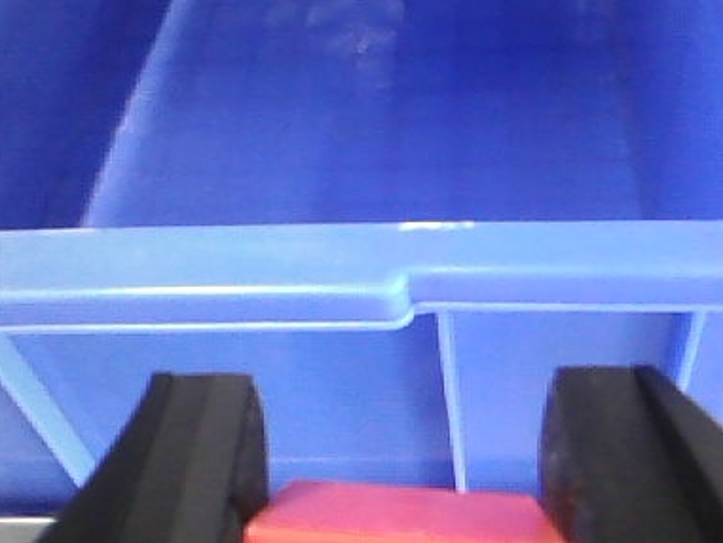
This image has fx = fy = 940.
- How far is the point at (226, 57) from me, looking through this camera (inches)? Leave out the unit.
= 22.6
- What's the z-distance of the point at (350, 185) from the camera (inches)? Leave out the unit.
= 19.4
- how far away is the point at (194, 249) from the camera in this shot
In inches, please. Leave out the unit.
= 9.6
